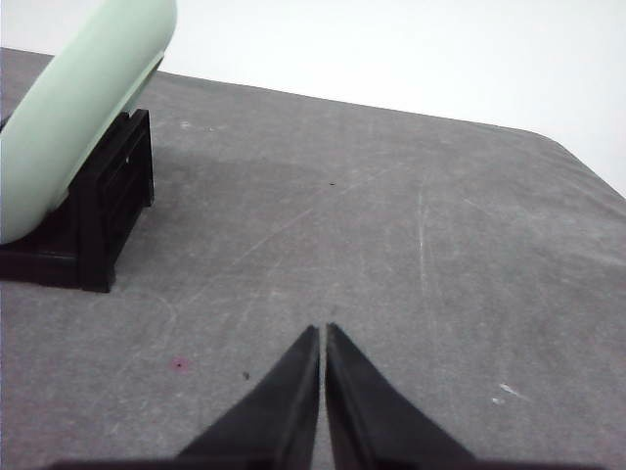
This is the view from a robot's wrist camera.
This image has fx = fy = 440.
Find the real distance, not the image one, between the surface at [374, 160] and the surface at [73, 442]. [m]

0.413 meters.

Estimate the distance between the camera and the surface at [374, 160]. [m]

0.527 meters.

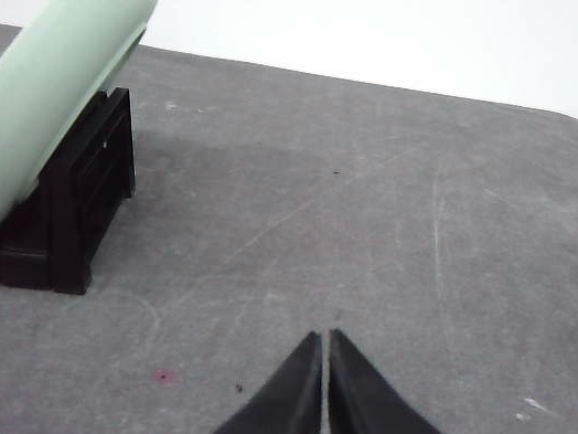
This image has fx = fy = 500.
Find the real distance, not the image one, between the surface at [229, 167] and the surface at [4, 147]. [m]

0.236 meters.

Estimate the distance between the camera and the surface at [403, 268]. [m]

0.344 meters.

